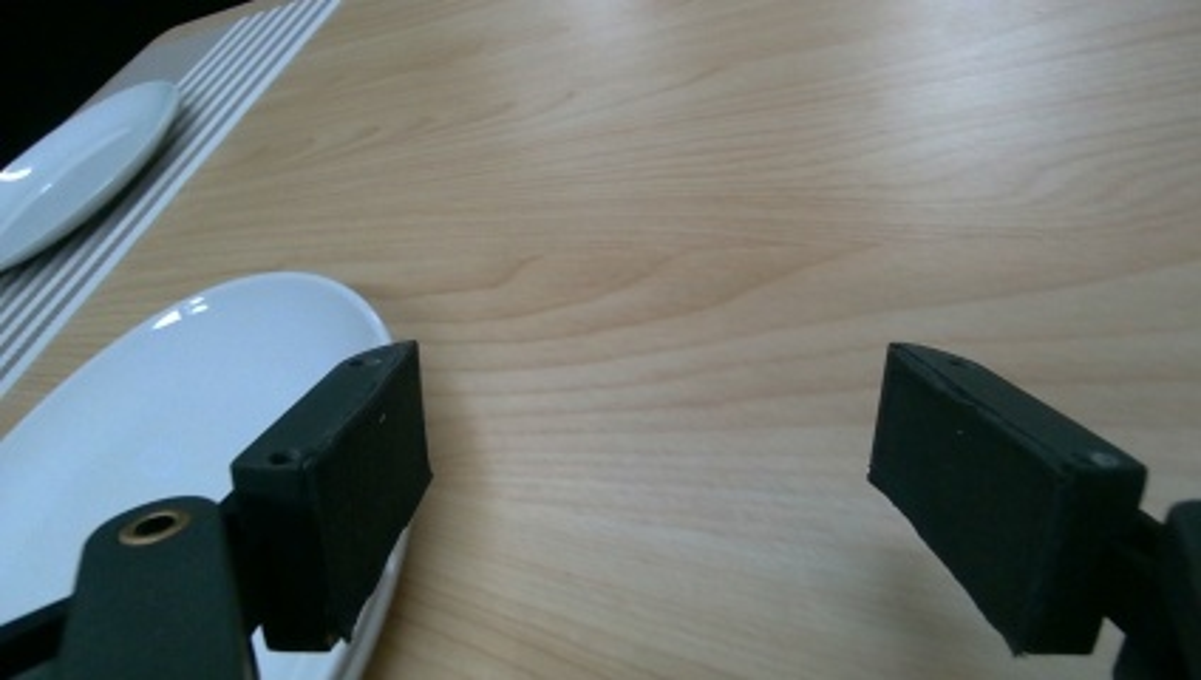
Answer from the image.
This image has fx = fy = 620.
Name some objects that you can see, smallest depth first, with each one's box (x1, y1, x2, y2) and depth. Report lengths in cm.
- white plate: [0, 272, 408, 680], 23.0 cm
- striped table runner: [0, 0, 337, 394], 36.7 cm
- white plate: [0, 82, 178, 269], 47.0 cm

